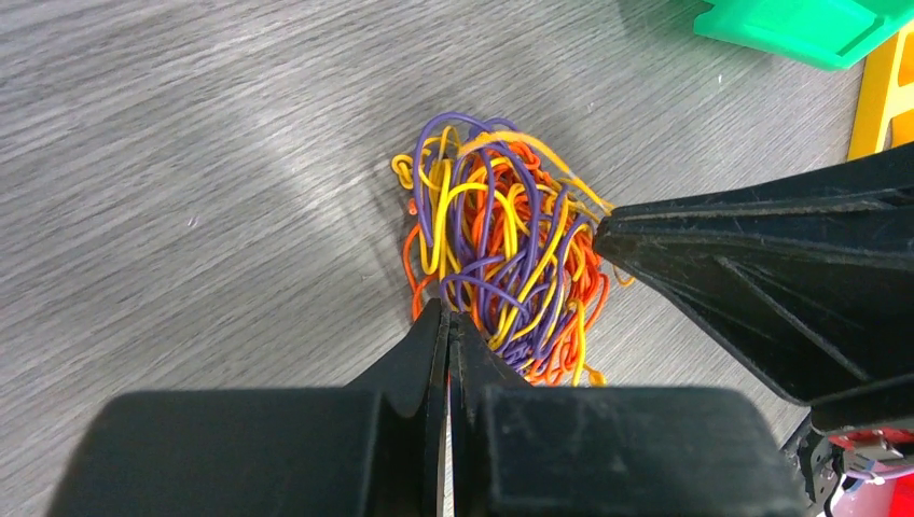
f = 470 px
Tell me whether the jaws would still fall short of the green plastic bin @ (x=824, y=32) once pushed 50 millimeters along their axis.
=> yes
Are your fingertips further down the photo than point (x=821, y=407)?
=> no
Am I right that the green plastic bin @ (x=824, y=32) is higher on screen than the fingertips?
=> yes
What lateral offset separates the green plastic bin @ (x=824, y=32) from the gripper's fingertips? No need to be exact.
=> 0.17 meters right
